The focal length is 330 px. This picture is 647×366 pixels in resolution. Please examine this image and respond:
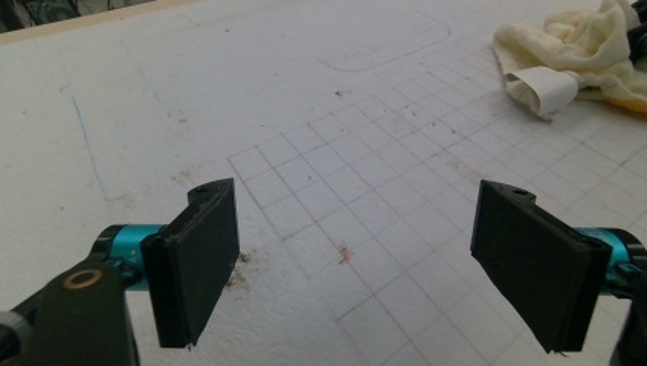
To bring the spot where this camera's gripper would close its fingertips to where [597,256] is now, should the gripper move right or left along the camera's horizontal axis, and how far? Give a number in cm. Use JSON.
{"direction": "right", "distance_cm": 4.2}

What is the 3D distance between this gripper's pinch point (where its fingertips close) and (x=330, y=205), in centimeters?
7.1

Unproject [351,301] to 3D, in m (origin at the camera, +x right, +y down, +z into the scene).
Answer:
(0.013, 0.053, 0.149)

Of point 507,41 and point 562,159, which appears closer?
point 562,159

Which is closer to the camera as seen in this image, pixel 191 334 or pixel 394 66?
pixel 191 334

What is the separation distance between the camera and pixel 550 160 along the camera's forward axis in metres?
0.207

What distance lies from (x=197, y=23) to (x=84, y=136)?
0.591 ft

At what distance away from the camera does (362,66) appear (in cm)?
28.1

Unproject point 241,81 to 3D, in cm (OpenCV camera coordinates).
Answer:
(-6.6, -8.2, 26.6)

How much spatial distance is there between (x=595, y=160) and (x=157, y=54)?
349mm

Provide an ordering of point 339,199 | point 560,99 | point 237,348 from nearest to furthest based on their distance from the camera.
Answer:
point 237,348 < point 339,199 < point 560,99

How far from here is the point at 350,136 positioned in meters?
0.222

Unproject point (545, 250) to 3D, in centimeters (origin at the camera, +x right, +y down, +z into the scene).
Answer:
(4.9, 1.5, 7.3)

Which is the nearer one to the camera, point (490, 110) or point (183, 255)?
point (183, 255)

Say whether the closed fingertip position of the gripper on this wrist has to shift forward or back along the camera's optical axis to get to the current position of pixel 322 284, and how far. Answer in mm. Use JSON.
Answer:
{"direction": "forward", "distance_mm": 40}

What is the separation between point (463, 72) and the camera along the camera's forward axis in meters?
0.274

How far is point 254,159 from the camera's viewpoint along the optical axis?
0.207 metres

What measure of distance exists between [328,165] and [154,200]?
0.102m

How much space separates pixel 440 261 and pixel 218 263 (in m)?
0.114

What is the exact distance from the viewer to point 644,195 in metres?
0.188

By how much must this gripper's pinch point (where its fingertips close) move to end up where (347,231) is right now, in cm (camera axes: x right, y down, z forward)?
(0.3, 1.8, 5.9)

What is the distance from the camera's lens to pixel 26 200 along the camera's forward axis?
0.611 feet

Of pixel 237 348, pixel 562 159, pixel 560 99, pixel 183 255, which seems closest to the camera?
pixel 183 255

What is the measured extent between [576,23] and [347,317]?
12.05 inches

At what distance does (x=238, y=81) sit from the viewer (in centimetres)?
26.6

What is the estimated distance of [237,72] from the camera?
0.904 ft

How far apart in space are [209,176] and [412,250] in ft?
0.404
